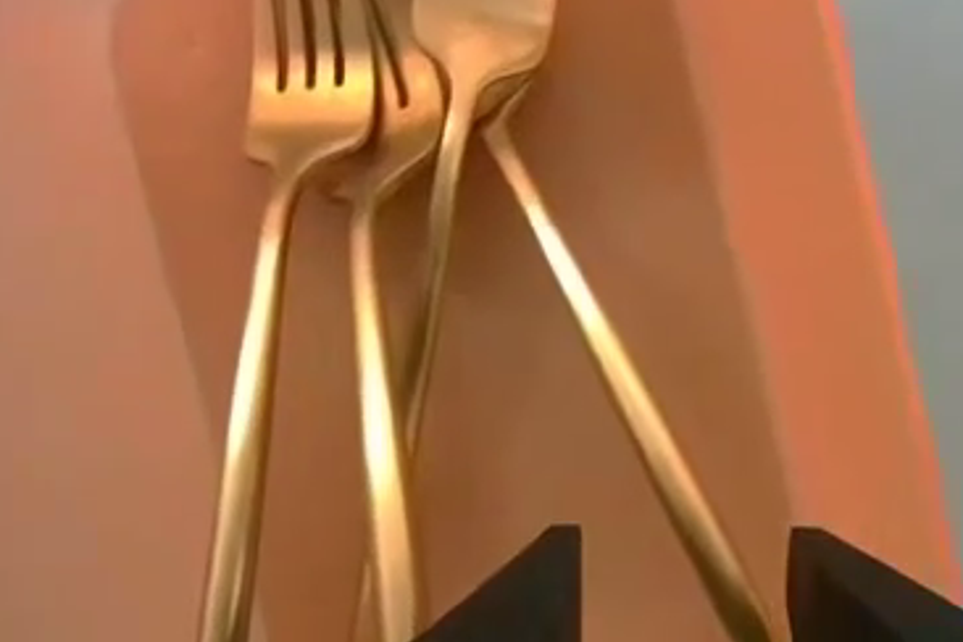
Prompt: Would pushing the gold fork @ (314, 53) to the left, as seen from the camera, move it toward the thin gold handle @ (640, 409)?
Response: no

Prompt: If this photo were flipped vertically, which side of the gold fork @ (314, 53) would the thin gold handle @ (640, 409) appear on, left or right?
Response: right

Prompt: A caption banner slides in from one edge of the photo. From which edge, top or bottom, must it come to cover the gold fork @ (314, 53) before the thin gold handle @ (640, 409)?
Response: top

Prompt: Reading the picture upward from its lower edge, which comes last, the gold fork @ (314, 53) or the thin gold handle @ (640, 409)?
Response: the gold fork

